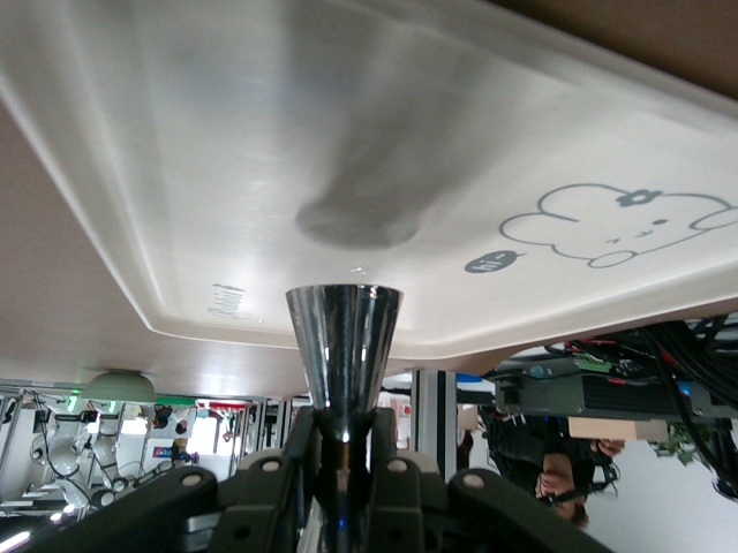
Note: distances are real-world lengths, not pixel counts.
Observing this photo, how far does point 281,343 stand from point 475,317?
0.151 metres

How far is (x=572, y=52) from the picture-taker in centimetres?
7.5

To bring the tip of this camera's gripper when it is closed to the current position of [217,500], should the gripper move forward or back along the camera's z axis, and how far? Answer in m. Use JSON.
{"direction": "back", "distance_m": 0.053}

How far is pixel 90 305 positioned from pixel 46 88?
250mm

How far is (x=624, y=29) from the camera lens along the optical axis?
7.2cm

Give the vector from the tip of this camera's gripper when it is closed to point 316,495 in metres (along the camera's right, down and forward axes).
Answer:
(-0.007, 0.003, -0.029)

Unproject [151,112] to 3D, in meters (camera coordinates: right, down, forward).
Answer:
(-0.048, -0.037, 0.096)

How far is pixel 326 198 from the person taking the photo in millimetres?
132

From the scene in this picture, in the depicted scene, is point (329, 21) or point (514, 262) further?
point (514, 262)

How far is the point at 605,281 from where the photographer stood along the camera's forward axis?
0.639 feet

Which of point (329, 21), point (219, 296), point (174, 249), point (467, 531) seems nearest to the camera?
point (329, 21)

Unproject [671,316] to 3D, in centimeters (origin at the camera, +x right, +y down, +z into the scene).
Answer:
(15.1, 1.8, 22.4)

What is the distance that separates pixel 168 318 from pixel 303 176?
0.218m

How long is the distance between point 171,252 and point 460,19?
150 mm

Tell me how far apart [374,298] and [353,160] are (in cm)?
4.4

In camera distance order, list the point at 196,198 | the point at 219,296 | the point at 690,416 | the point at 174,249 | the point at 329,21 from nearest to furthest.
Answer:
the point at 329,21, the point at 196,198, the point at 174,249, the point at 219,296, the point at 690,416

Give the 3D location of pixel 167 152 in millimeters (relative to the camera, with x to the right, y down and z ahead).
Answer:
(-51, -32, 111)

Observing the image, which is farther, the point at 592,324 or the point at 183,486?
the point at 592,324

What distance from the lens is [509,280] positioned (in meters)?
0.200

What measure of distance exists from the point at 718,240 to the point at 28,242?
0.852 feet

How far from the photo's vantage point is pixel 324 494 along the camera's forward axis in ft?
0.438

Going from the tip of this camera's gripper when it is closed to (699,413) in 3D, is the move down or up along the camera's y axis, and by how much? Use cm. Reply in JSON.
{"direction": "down", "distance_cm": 5.1}

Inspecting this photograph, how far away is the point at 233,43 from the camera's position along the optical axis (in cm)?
7.7

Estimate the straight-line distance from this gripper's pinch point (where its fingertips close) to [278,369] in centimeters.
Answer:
47.0

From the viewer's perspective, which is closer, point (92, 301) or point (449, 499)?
point (449, 499)

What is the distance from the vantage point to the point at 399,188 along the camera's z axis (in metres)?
0.124

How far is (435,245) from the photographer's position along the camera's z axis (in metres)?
0.164
